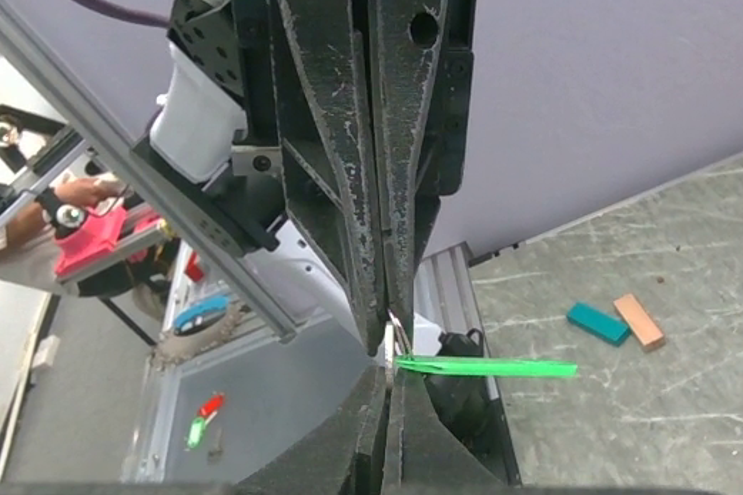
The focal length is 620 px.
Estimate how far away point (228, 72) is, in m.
0.308
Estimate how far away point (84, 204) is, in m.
1.408
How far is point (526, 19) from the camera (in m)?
0.699
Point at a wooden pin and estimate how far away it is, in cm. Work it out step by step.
Pixel: (651, 338)
Edges: (622, 297), (657, 348)
Size in the image = √((657 − 622)² + (348 − 297)²) = 62 px
Actual size ≈ 7.5 cm
Distance from the camera = focal length × actual size / size in the image = 620 × 7.5 / 62 = 75.0 cm
